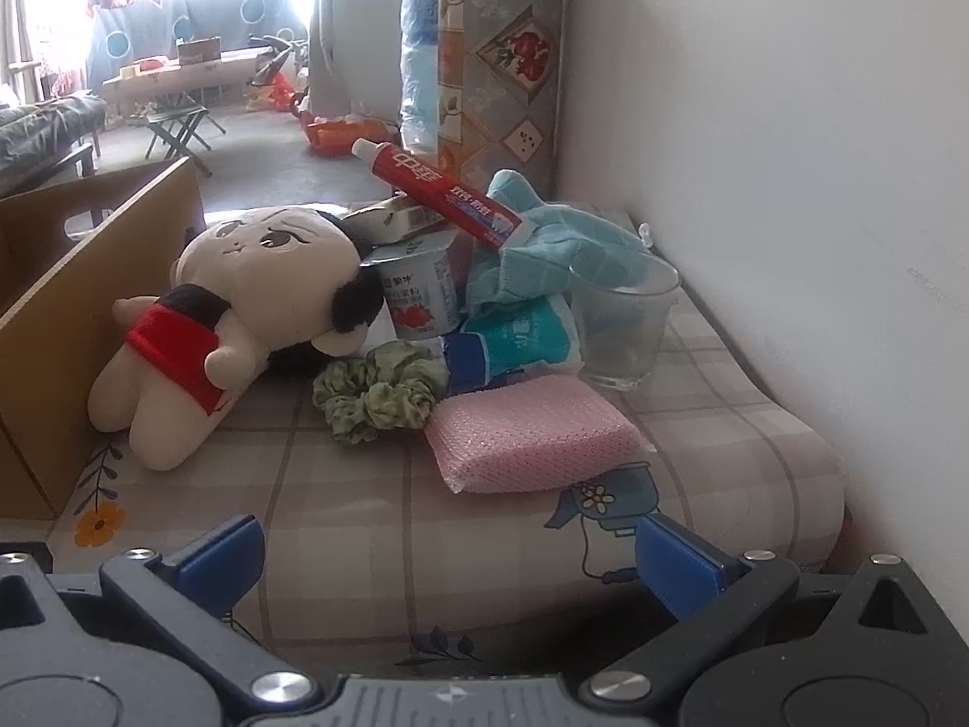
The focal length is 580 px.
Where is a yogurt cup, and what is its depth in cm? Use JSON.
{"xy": [419, 287], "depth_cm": 37.4}
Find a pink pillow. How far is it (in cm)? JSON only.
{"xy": [548, 431], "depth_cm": 28.6}
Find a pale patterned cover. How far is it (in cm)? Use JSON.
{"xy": [388, 571], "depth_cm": 26.4}
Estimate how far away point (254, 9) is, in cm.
313.2
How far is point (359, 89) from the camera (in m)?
2.444
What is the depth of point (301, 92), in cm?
303.6
